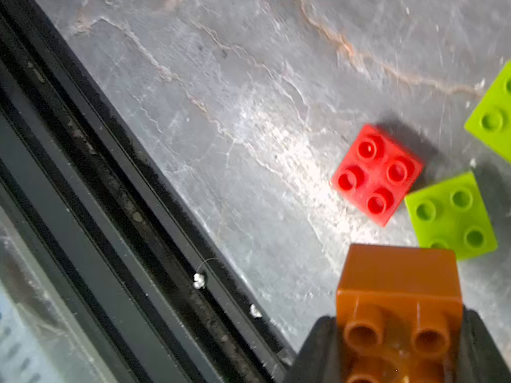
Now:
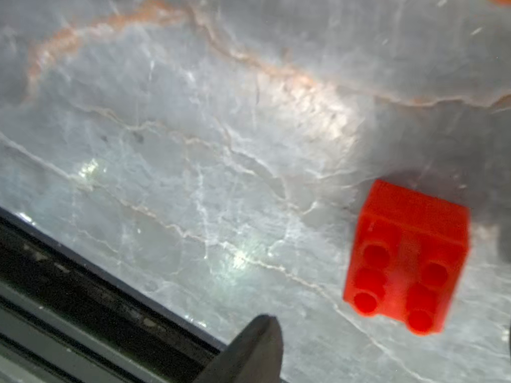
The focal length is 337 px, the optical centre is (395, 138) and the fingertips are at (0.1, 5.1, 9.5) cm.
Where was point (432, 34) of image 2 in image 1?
[427, 43]
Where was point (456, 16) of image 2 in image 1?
[443, 37]
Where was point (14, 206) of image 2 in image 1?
[101, 77]
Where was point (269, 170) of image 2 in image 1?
[302, 98]
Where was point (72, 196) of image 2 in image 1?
[152, 81]
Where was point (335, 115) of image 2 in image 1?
[358, 74]
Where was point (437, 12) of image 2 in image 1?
[433, 32]
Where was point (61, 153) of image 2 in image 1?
[163, 49]
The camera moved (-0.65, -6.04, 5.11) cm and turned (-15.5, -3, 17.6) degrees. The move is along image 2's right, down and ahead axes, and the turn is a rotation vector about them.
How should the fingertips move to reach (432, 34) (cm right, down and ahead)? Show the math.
Match in image 1: (427, 43)
Lens distortion: small
With the camera's turn undone = (427, 43) rotated by (15.5, 3, -17.6) degrees = (400, -75)
Parallax in y = -75 - 34 = -109 px
Pixels from centre = -75 - 138 = -213 px
Depth = (focal length × move down - pixels from centre × move ahead) / parallax = (337 × (-6.04) - (-213) × 5.11) / (-109) = (-2035.48 - (-1088.43)) / (-109) = -947.05 / (-109) = 8.7 cm
Right of the camera ≈ 1.0 cm
Down from the camera ≈ -2.5 cm
Offset = (right, down, depth) - fingertips = (1.0, -2.5, 8.7) - (0.1, 5.1, 9.5) = (0.9, -7.6, -0.8) cm
Would closing now pinch that exact spot? no
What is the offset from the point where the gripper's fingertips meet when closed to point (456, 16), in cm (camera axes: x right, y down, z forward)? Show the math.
Match in image 1: (443, 37)
Lens distortion: small
With the camera's turn undone = (443, 37) rotated by (15.5, 3, -17.6) degrees = (416, -89)
Parallax in y = -89 - 16 = -105 px
Pixels from centre = -89 - 138 = -227 px
Depth = (focal length × move down - pixels from centre × move ahead) / parallax = (337 × (-6.04) - (-227) × 5.11) / (-105) = (-2035.48 - (-1159.97)) / (-105) = -875.51 / (-105) = 8.3 cm
Right of the camera ≈ 1.5 cm
Down from the camera ≈ -2.8 cm
Offset = (right, down, depth) - fingertips = (1.5, -2.8, 8.3) - (0.1, 5.1, 9.5) = (1.4, -7.9, -1.2) cm
Would closing now pinch that exact spot? no
